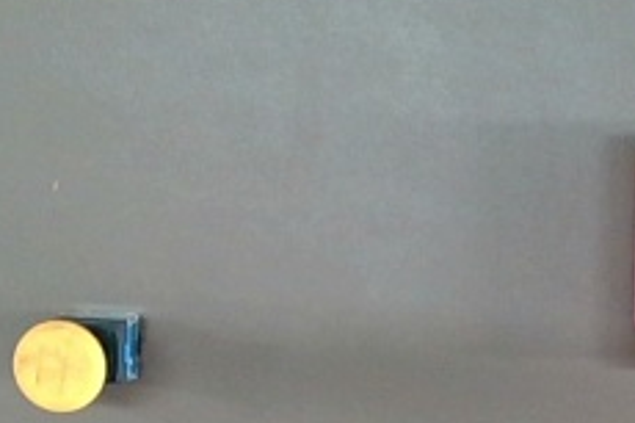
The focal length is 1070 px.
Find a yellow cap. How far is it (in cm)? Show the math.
Position in the image: (56, 363)
Edge pixels: (15, 366), (106, 366)
Size in the image = 106 - 15 = 91 px
Actual size ≈ 3.9 cm
Distance from the camera = focal length · actual size / size in the image = 1070 · 3.9 / 91 = 45.9 cm
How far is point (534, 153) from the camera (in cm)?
50.8
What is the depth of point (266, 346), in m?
0.524
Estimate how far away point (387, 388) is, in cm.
52.7
